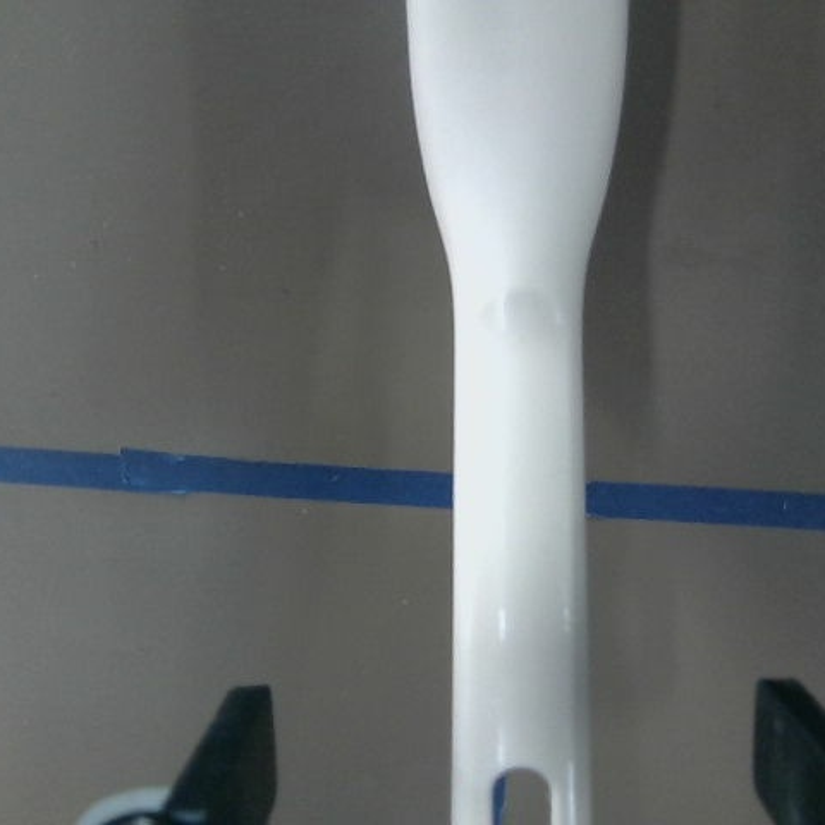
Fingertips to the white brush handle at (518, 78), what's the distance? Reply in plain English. Measured from the fingertips, the white brush handle at (518, 78) is 4.7 in away.
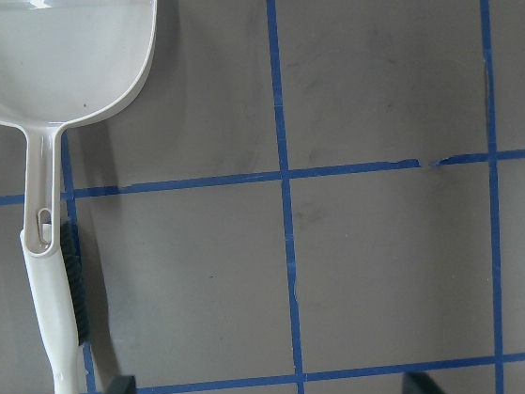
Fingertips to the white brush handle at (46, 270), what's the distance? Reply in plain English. Measured from the fingertips, the white brush handle at (46, 270) is 13.9 in away.
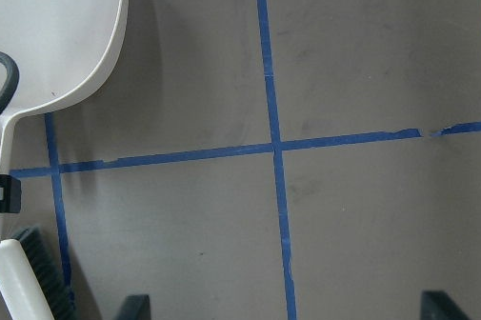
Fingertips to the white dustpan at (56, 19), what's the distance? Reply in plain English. Measured from the fingertips, the white dustpan at (56, 19) is 16.7 in away.
